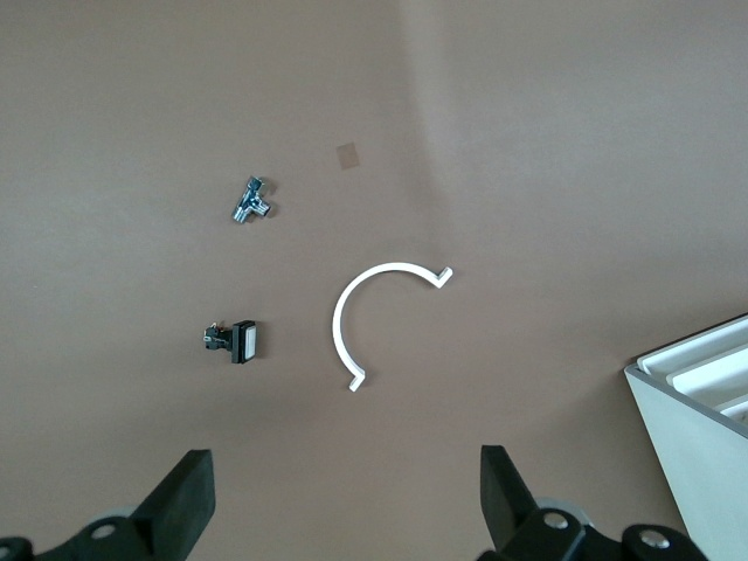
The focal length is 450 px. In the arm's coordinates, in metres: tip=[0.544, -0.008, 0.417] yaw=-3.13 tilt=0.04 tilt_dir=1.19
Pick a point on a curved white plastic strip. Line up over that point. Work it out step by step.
Curved white plastic strip: at (386, 268)
Spot straight below the gripper: (375, 291)
Offset right in the picture ≈ 0.014 m
Offset up in the picture ≈ 0.030 m
Picture right, in the arm's axes = (cos(yaw), sin(yaw)) = (cos(-3.13), sin(-3.13)) = (-1.000, -0.012)
Picture up, in the arm's axes = (-sin(yaw), cos(yaw)) = (0.012, -1.000)
Move = offset right · picture right + offset up · picture up = 0.014 · (-1.000, -0.012) + 0.030 · (0.012, -1.000) = (-0.014, -0.030) m
Target = tip + move = (0.544, -0.008) + (-0.014, -0.030) = (0.530, -0.038) m
Distance to move = √((-0.014)² + (-0.030)²) = 0.033 m
Already lined up (within 0.02 m)? 0.033 ≥ 0.02, so no
